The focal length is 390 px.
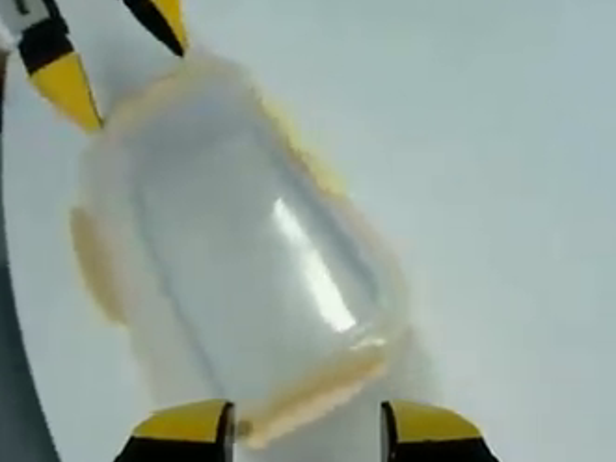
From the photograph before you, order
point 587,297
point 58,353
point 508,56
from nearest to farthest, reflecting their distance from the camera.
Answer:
point 587,297 → point 58,353 → point 508,56

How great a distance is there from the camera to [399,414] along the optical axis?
0.109 meters

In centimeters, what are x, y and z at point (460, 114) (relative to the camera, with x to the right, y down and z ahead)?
(10.3, -7.8, 24.4)

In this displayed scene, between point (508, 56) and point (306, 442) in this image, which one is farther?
point (508, 56)

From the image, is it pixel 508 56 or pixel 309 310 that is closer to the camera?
pixel 309 310

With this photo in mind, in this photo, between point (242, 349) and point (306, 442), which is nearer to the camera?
point (306, 442)

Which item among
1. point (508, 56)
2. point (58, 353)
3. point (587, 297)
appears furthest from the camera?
point (508, 56)

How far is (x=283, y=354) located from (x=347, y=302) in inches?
1.78

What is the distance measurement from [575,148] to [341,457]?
242 mm

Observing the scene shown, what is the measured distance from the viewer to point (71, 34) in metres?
0.393

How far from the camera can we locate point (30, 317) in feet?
0.814

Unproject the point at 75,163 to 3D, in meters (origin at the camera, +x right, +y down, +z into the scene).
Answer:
(-0.201, -0.057, 0.296)

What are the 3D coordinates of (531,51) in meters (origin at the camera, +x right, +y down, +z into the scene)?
(0.179, -0.142, 0.255)

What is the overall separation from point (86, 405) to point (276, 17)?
34.5cm

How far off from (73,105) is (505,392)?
269mm

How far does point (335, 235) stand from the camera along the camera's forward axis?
22.9cm

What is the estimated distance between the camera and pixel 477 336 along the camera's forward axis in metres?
0.193

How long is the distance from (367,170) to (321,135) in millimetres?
42

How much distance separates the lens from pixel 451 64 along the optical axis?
261 mm

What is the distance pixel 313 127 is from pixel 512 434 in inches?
8.91

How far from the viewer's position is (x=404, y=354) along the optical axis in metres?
0.198

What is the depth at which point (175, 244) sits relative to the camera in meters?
0.247

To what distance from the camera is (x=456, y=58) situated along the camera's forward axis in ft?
0.862
